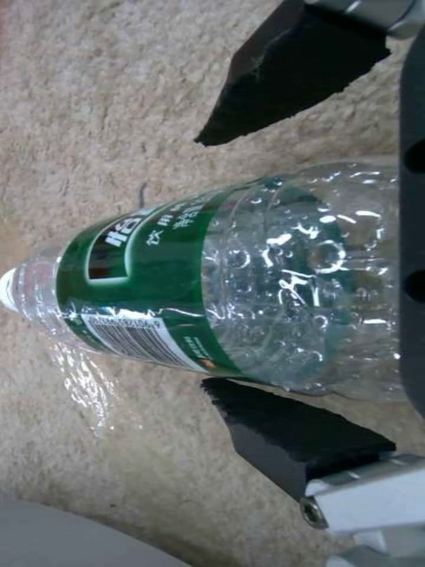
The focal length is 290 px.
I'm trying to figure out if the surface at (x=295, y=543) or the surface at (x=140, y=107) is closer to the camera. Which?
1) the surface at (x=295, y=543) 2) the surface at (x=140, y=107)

1

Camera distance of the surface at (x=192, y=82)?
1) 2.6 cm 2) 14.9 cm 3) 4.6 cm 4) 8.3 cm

2

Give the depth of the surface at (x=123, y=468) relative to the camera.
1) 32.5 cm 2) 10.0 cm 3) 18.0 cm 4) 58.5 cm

3

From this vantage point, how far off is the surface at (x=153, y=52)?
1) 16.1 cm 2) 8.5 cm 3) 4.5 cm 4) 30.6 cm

1

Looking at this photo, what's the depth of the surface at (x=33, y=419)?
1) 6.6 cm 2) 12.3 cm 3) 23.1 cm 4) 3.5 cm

3

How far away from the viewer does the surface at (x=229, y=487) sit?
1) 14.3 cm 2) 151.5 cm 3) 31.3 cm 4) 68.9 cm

1

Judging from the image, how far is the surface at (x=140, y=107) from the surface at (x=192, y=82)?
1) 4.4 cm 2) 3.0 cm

2

